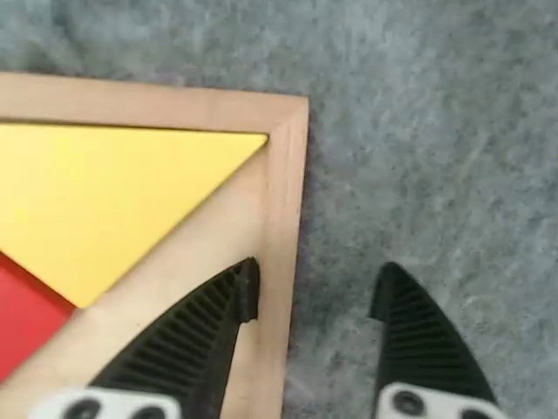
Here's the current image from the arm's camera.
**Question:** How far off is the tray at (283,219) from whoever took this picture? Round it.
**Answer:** 11 centimeters

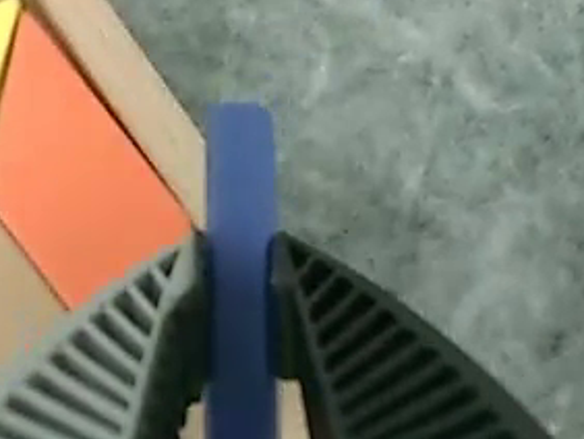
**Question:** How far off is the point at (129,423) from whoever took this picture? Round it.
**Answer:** 10 centimeters

